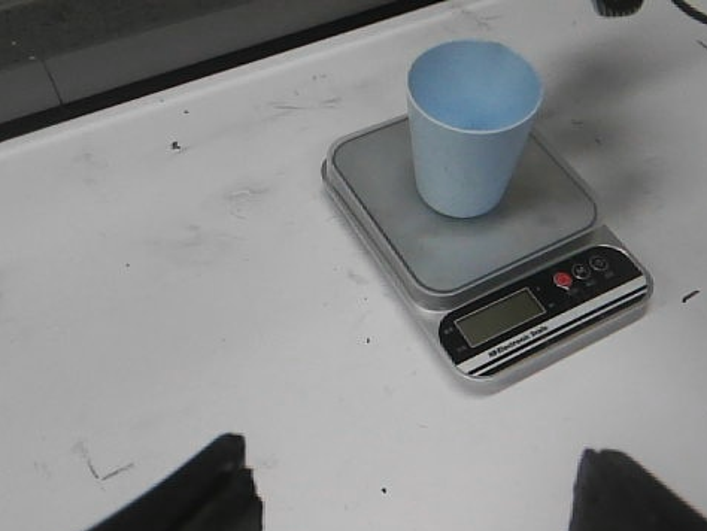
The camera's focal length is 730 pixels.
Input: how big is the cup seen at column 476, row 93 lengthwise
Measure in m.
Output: 0.099 meters
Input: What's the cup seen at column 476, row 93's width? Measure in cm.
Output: 6.5 centimeters
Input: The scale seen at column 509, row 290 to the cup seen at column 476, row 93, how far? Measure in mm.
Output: 119 millimeters
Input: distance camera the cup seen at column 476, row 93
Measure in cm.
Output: 43.3 centimeters
